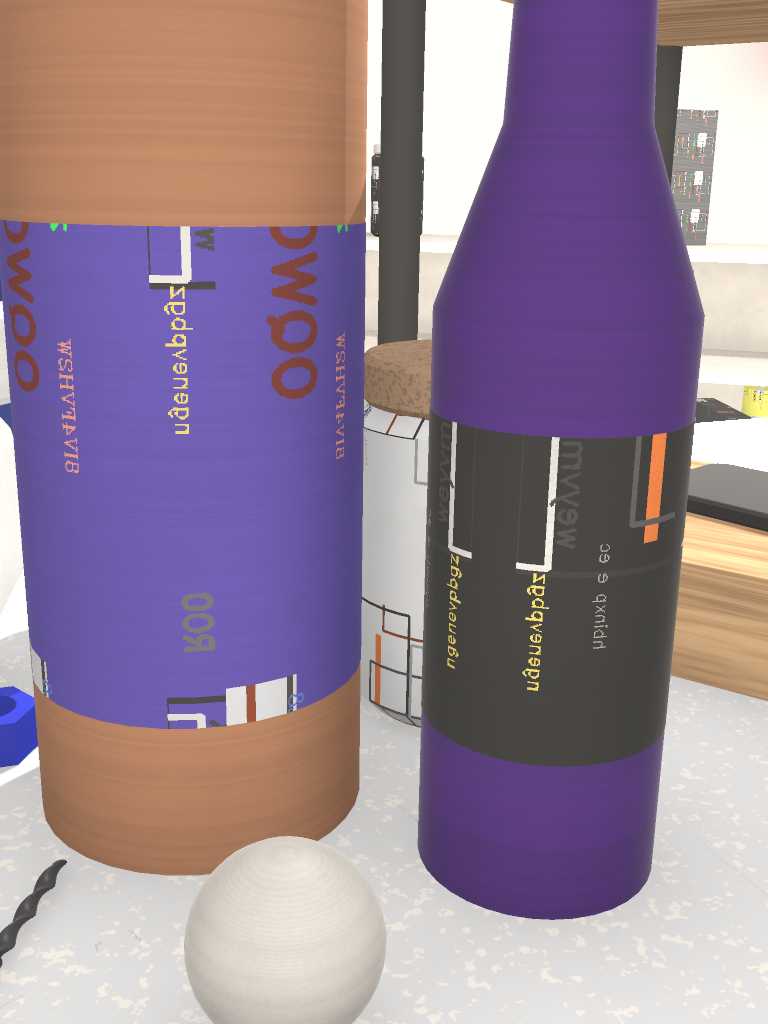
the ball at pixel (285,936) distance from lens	203 millimeters.
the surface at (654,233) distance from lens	227 millimeters.
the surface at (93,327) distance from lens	239 millimeters.
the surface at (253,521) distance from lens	254 millimeters.
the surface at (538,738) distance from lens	248 millimeters.
